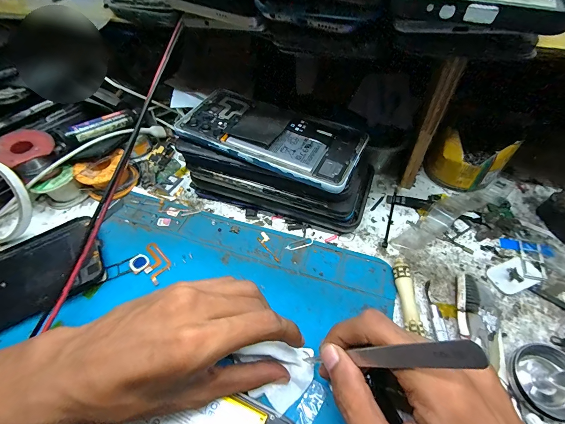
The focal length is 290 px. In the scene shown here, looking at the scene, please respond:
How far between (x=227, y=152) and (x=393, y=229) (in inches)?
6.55

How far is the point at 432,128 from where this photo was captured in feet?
0.782

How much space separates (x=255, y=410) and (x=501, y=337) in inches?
7.09

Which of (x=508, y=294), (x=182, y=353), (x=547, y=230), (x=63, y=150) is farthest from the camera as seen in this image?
(x=63, y=150)

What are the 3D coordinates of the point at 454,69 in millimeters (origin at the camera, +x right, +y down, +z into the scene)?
(120, -100, 200)

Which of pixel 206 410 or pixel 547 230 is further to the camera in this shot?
pixel 547 230

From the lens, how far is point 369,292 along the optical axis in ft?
0.763

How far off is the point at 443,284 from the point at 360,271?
0.217ft

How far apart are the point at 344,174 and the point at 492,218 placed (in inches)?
6.33

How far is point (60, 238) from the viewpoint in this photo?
272 millimetres

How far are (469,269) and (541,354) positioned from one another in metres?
0.071

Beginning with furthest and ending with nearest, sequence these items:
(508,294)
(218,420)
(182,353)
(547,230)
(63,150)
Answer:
(63,150)
(547,230)
(508,294)
(218,420)
(182,353)

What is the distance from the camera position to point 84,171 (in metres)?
0.291

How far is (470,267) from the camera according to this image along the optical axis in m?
0.241

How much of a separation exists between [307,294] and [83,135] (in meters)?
0.278

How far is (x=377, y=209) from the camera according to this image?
0.931ft

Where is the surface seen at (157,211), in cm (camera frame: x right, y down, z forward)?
(-12.9, 0.0, 29.7)

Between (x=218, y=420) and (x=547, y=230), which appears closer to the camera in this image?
(x=218, y=420)

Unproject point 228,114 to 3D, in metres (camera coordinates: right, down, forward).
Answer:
(-0.050, -0.089, 0.262)

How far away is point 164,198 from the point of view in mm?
309

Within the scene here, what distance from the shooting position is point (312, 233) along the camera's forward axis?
27.1 centimetres

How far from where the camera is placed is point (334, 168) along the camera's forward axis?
0.221 meters

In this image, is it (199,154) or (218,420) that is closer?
(218,420)
